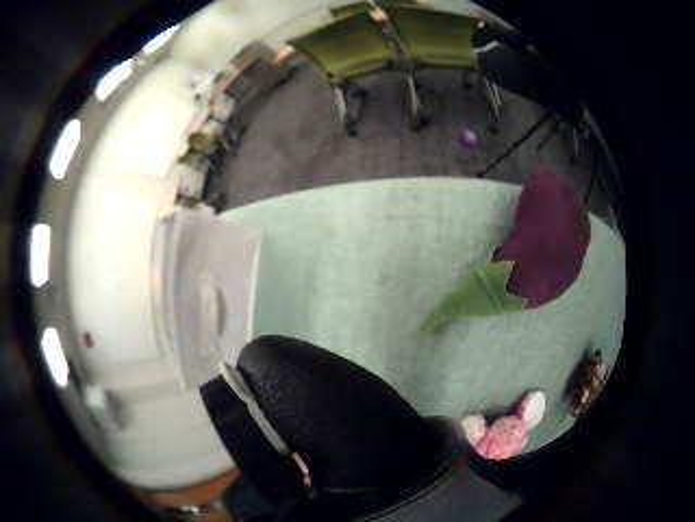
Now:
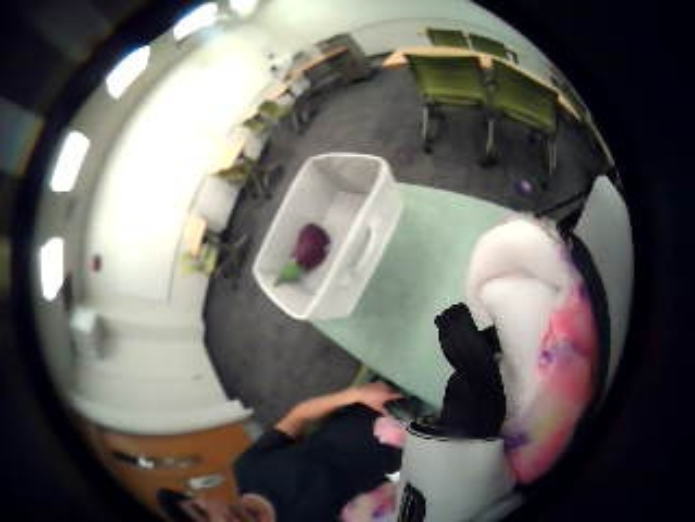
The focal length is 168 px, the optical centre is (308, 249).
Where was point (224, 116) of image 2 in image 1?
[159, 159]
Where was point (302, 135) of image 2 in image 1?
[236, 156]
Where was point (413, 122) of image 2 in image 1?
[334, 109]
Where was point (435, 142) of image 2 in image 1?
[359, 122]
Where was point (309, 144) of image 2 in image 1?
[243, 163]
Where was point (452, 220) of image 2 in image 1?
[325, 240]
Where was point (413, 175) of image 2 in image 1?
[341, 165]
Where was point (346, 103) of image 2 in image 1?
[269, 110]
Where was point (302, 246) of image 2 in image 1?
hidden
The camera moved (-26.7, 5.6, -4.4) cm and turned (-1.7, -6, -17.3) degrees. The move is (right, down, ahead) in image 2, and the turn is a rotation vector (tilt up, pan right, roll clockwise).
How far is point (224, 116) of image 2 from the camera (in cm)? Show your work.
In image 1: (159, 159)
Lens distortion: too large to triangulate
Estimated depth ~ 207.5 cm
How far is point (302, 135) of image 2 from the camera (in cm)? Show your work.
In image 1: (236, 156)
Lens distortion: too large to triangulate
Estimated depth ~ 210.2 cm
